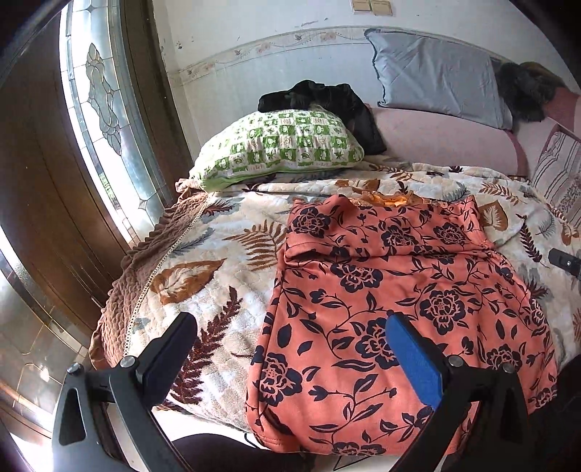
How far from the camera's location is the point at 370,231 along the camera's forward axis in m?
0.373

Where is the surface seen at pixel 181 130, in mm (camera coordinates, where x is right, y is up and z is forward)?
(-588, 648, 983)

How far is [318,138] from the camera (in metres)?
0.562

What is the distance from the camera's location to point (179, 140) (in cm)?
99.2

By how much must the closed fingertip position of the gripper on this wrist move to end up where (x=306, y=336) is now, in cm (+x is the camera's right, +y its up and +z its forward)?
(2.1, -7.3, 13.4)

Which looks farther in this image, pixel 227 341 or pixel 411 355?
pixel 227 341

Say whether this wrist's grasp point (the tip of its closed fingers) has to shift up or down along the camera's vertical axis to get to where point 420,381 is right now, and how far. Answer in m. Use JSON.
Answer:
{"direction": "down", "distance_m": 0.019}

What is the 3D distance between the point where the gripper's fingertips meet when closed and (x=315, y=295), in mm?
194

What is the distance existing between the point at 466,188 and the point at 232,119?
109.0 cm

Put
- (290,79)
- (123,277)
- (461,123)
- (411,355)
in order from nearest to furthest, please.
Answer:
(411,355)
(123,277)
(461,123)
(290,79)

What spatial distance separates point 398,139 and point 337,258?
0.536 meters

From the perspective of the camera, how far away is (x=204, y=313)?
323 mm

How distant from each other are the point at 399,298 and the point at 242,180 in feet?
1.815

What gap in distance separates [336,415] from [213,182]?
2.088 feet

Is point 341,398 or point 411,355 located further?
point 341,398

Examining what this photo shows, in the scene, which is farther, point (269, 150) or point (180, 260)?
point (269, 150)

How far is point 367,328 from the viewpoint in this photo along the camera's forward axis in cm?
26.3

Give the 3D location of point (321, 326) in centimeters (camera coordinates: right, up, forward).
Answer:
(4.1, -10.0, 27.8)

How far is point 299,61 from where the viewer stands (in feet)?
2.379

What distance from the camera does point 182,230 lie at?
0.534m

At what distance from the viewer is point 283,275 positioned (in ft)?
1.129

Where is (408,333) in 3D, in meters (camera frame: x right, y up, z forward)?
(0.055, -0.039, 0.088)

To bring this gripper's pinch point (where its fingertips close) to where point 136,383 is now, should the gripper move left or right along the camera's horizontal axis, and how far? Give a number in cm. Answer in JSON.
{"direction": "left", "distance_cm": 5.4}

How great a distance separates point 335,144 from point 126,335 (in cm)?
67.1

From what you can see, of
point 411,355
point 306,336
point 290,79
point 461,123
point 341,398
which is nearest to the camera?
point 411,355

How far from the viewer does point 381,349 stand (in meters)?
0.237

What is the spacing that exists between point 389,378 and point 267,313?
0.182 meters
